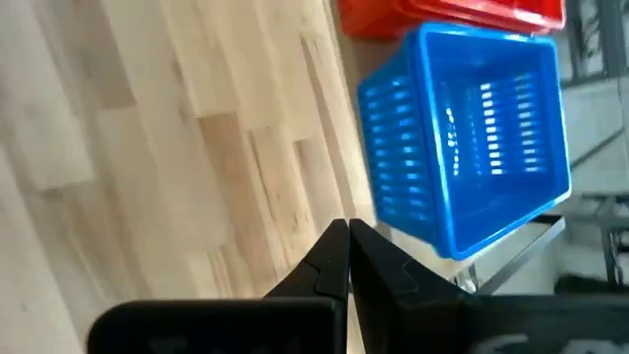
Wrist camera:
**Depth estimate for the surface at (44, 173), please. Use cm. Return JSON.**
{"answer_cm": 22.6}

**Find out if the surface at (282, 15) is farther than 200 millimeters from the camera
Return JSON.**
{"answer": true}

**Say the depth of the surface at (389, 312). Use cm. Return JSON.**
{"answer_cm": 6.3}

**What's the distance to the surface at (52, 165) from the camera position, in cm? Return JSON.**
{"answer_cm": 22.9}

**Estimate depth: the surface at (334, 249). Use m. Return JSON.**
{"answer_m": 0.080}

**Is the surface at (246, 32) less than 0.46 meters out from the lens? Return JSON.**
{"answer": true}

